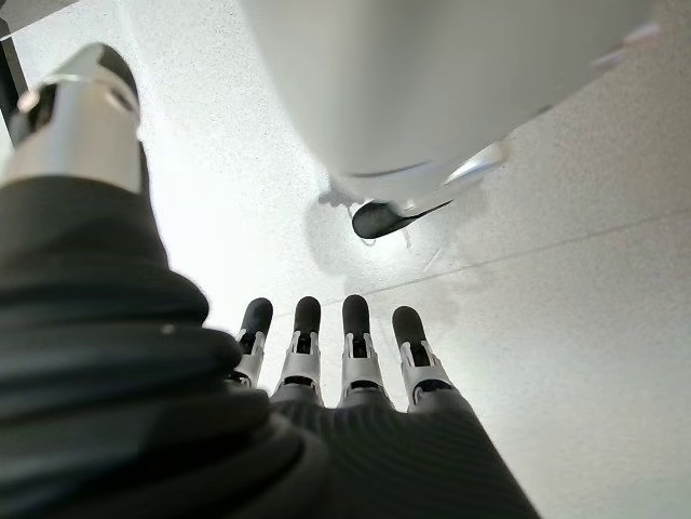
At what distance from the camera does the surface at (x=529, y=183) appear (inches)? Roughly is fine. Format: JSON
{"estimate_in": 23}
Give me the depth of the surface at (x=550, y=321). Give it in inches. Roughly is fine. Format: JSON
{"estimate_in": 23}
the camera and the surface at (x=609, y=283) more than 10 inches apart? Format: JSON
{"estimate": true}
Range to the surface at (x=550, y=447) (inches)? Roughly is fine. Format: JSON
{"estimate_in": 24}
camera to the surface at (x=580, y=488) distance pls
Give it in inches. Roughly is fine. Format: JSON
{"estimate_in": 24}
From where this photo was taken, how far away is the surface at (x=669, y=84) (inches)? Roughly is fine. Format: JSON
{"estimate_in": 22}
